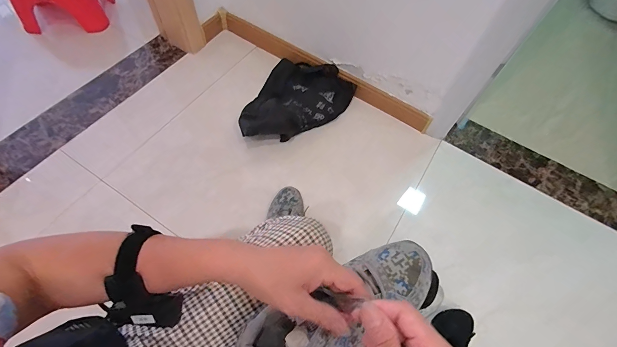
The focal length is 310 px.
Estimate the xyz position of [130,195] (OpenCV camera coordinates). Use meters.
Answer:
(-0.525, 0.063, 0.912)

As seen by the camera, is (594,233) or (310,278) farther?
(594,233)

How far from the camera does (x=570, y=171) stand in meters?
1.070

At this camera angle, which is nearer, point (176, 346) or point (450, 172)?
point (176, 346)

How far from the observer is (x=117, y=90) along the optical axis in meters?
1.113

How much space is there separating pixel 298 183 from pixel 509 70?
3.091 feet

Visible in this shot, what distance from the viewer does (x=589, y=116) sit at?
116.1 cm

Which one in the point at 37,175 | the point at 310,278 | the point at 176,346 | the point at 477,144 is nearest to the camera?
the point at 310,278

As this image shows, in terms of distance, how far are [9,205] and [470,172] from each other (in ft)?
4.632

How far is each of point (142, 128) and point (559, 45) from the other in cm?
165.6

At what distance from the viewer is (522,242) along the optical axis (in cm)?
92.9

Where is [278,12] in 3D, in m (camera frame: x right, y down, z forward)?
(-0.129, -0.704, 1.356)

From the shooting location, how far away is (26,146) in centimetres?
99.9

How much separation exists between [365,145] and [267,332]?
708mm

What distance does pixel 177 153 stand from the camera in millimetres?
994

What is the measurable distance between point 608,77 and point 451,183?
2.905ft

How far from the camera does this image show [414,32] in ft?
3.479

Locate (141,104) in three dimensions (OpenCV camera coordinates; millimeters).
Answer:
(-598, -247, 1108)

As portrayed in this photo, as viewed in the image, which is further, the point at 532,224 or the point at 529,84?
the point at 529,84

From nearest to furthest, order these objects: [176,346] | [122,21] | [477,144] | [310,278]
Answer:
[310,278] → [176,346] → [477,144] → [122,21]

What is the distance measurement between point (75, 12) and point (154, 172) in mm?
860

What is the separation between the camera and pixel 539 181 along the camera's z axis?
40.64 inches

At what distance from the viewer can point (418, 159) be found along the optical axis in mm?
1013
